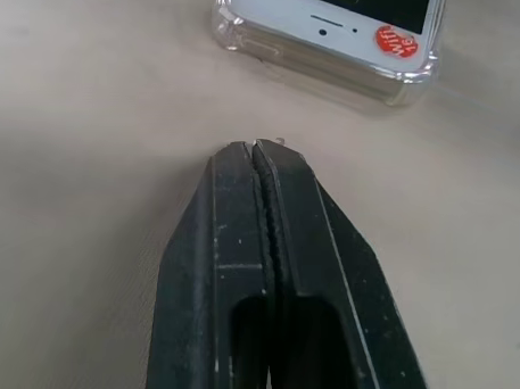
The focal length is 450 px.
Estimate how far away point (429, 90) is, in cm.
12.4
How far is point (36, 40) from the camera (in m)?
0.122
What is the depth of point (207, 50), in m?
0.123
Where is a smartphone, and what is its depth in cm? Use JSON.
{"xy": [354, 23], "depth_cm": 11.8}
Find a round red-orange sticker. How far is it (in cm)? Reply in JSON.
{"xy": [395, 43], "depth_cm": 11.6}
